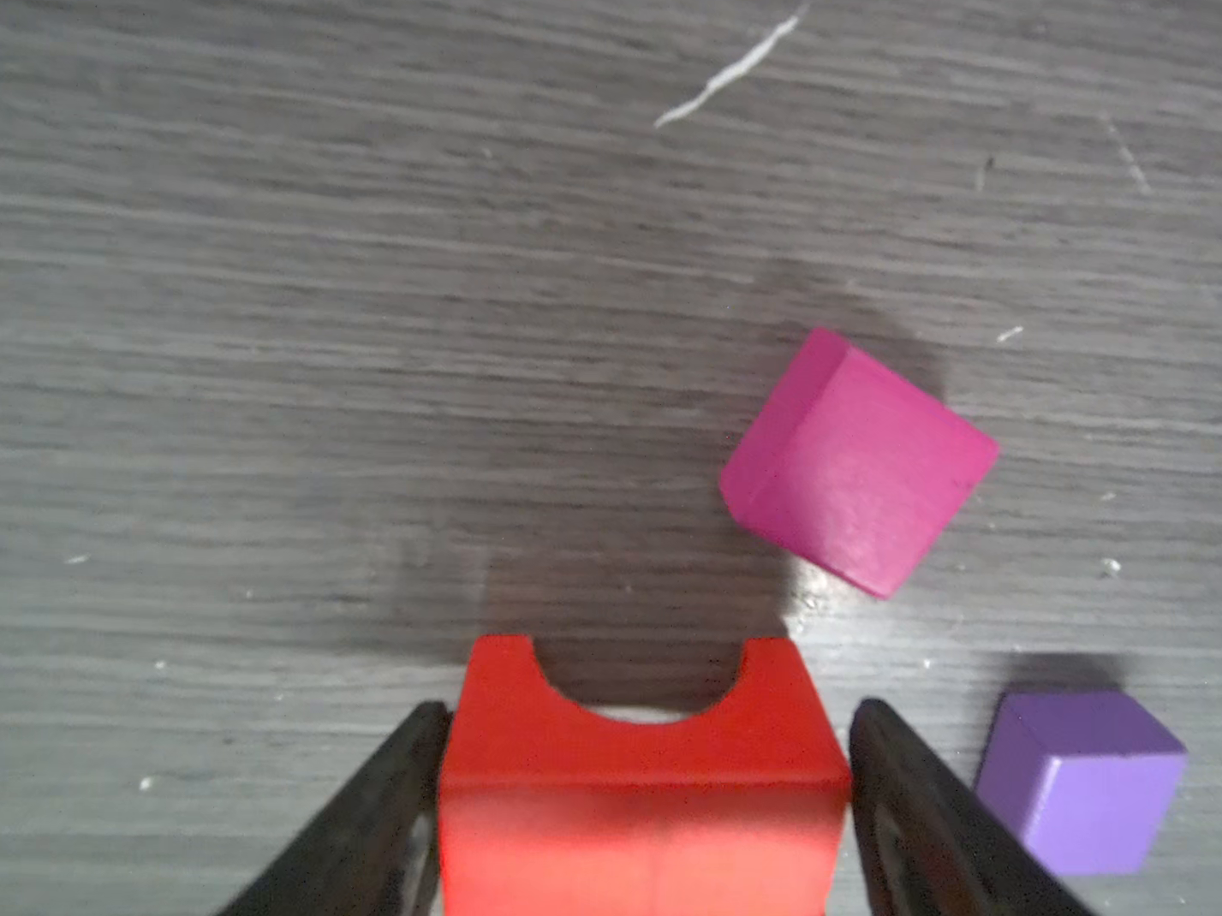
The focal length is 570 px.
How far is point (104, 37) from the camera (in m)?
0.073
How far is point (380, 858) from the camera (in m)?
0.075
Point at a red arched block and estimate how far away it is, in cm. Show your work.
Location: (605, 826)
Edge pixels: (439, 785), (849, 785)
Apparent size = 849 - 439 = 410 px
Actual size ≈ 5.8 cm
Distance from the camera = focal length × actual size / apparent size = 570 × 5.8 / 410 = 8.1 cm
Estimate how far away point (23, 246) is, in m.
0.080
